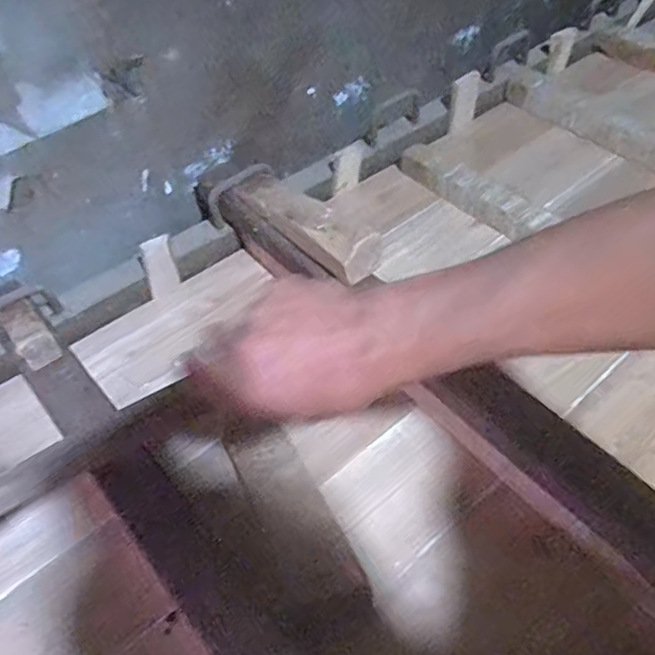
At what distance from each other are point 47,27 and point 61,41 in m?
0.021

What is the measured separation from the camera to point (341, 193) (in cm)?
100.3

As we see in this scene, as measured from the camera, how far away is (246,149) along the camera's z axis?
38.77 inches

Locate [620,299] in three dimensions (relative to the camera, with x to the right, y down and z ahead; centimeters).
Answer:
(15.4, -1.5, 30.8)

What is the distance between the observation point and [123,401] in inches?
29.65

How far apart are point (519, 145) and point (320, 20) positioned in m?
0.450

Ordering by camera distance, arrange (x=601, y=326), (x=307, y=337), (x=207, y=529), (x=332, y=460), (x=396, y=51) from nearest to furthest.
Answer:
1. (x=601, y=326)
2. (x=307, y=337)
3. (x=207, y=529)
4. (x=332, y=460)
5. (x=396, y=51)

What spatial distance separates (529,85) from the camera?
1.123m

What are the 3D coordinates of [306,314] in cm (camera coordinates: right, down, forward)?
(-1.3, -0.8, 36.0)

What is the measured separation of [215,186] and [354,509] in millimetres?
521

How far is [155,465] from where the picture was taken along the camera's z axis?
0.609 metres

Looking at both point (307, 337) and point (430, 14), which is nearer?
point (307, 337)

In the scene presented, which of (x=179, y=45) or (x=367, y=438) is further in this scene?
(x=179, y=45)

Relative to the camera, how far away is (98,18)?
0.708 meters

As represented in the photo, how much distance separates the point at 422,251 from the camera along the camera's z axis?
3.002 feet

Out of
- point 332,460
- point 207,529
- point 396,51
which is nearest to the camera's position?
point 207,529

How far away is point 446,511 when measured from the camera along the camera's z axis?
0.640m

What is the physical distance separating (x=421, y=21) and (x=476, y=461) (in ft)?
2.664

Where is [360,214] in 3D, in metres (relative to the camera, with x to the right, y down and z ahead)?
(0.056, -0.194, 1.005)

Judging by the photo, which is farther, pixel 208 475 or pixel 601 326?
pixel 208 475

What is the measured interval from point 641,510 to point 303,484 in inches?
12.83

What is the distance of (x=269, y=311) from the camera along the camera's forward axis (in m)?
0.367

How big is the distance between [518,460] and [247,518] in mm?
285
